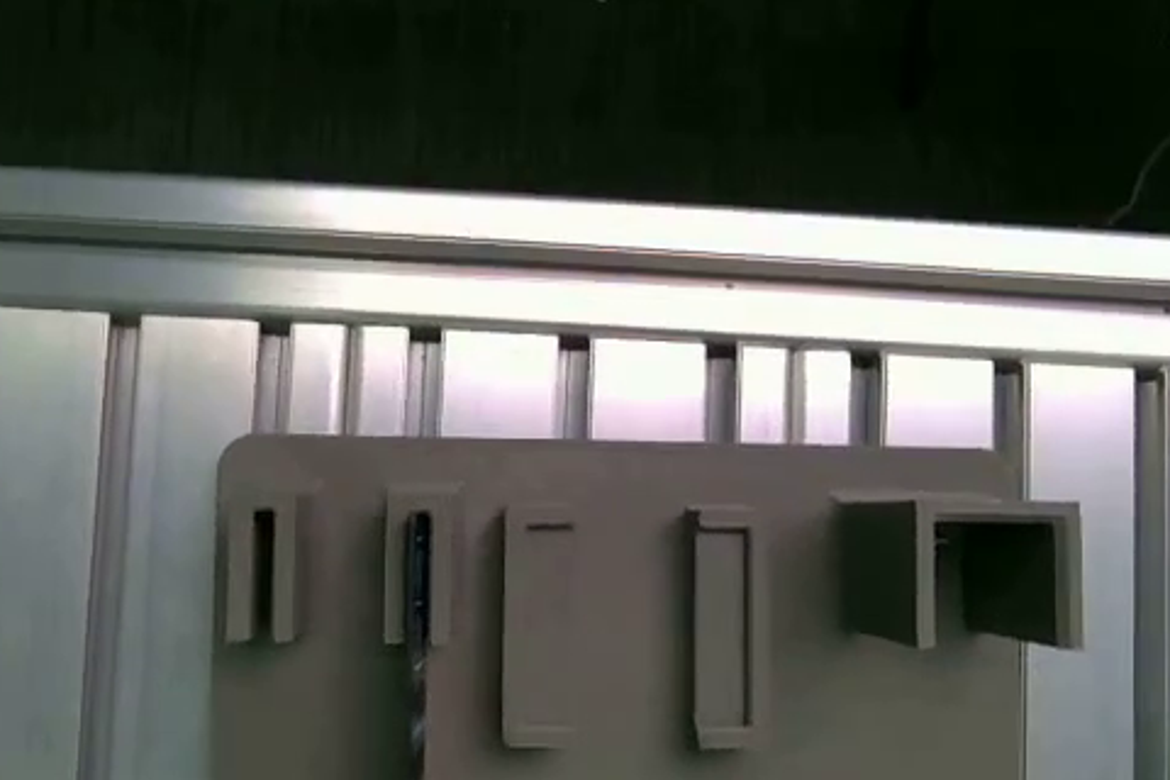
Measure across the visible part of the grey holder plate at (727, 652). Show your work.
Real size ≈ 20.8 cm
Opposite edges: (216, 719), (1023, 737)
Size in the image = √((1023 - 216)² + (737 - 719)²) = 807 px
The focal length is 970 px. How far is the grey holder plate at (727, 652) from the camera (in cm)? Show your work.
Depth = focal length × real size / size in the image = 970 × 20.8 / 807 = 25.0 cm
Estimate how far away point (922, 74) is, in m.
1.076
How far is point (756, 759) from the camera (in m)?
0.246
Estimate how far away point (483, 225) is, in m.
0.254
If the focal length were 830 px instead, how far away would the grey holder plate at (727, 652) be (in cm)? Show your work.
Depth = focal length × real size / size in the image = 830 × 20.8 / 807 = 21.4 cm
